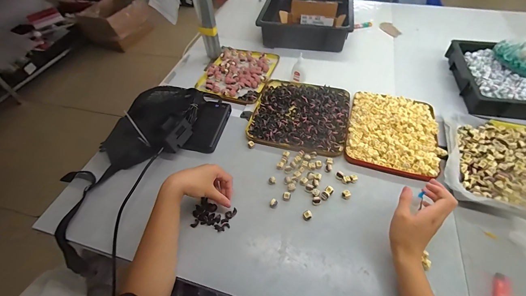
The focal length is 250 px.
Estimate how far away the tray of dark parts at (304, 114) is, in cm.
66.0
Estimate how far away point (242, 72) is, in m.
0.785
